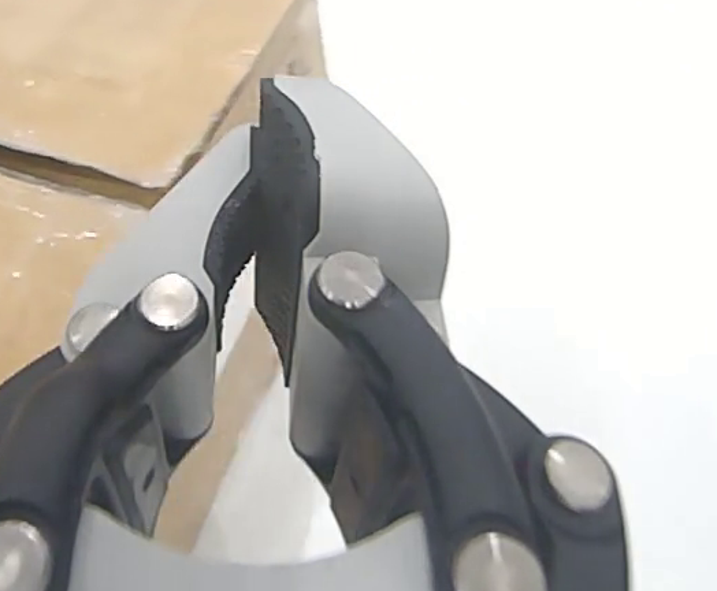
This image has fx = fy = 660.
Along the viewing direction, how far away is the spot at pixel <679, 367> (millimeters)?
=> 325 mm
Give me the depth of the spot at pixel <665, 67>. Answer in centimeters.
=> 39.8 cm
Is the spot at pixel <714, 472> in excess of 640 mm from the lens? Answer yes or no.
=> no
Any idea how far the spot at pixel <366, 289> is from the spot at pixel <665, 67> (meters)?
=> 0.385 m
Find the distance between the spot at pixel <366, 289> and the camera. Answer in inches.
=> 3.5 in
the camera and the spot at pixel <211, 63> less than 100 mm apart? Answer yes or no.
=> no
